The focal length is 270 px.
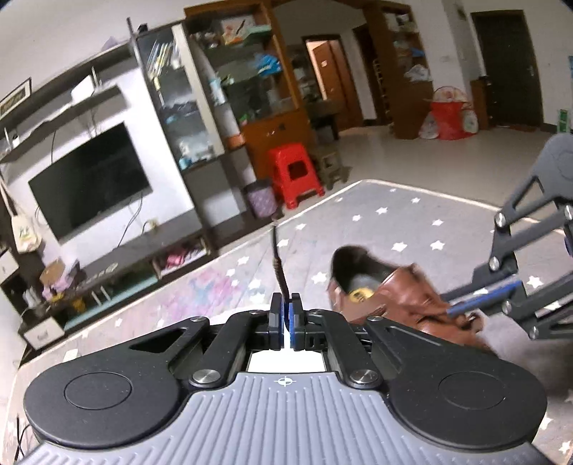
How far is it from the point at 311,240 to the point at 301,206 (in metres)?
1.739

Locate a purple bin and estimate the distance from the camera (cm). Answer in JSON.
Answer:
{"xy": [261, 199], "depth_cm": 210.4}

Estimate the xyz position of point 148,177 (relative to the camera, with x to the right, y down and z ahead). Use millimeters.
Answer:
(-1141, -487, 1989)

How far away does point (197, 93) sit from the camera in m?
1.619

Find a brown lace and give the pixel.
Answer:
[279, 272]

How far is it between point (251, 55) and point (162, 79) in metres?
1.048

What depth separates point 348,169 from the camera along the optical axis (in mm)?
2759

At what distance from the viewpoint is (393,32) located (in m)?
2.579

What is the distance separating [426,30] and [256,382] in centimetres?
432.0

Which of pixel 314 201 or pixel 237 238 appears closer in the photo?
pixel 237 238

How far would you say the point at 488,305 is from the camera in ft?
0.426

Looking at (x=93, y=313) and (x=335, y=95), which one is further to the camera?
(x=335, y=95)

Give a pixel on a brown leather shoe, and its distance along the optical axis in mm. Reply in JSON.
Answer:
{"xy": [394, 297], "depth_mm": 233}

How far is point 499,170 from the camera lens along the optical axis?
1.792 m

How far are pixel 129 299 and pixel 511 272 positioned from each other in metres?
2.071

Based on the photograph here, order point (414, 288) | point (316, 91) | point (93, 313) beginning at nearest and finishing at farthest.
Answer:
1. point (414, 288)
2. point (93, 313)
3. point (316, 91)

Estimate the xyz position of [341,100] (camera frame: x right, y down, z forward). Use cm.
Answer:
(108.9, -261.8, 462.1)

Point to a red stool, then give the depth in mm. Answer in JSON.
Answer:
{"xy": [294, 175], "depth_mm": 2270}

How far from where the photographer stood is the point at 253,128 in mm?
2218

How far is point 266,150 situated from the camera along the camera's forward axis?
2317 millimetres

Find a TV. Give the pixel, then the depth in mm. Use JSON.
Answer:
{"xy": [90, 182], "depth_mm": 1724}

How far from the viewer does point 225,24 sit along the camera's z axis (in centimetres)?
197.2

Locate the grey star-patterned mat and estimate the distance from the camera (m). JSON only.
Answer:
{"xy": [376, 215], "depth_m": 0.541}
